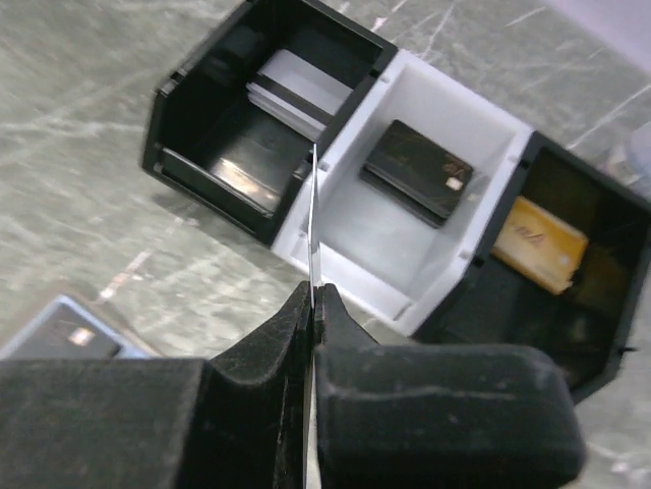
depth of pixel (635, 211)
Around 30.5 cm.
Range to pixel (608, 198)?
Its depth is about 30.9 cm.
Along the viewing direction, how far away is pixel (125, 257)?
I'd estimate 31.1 cm.
